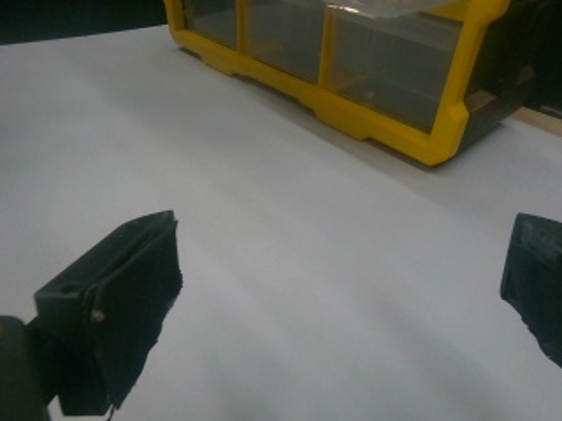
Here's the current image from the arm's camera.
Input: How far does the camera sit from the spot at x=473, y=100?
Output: 27 cm
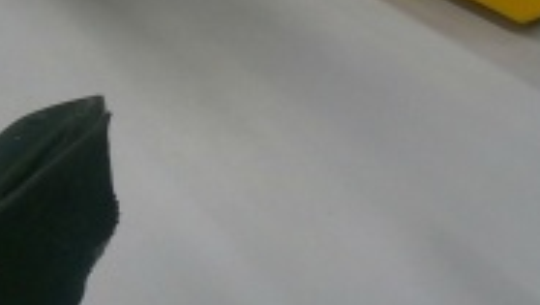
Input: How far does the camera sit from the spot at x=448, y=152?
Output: 23 cm
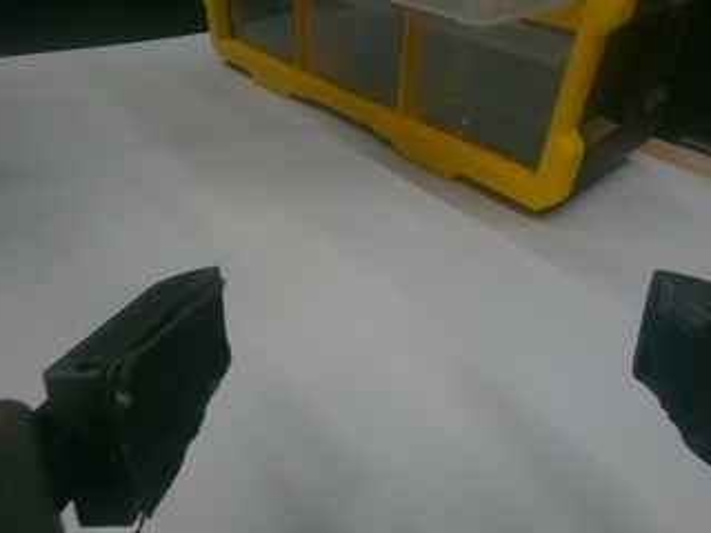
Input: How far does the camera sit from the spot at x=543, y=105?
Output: 27 cm
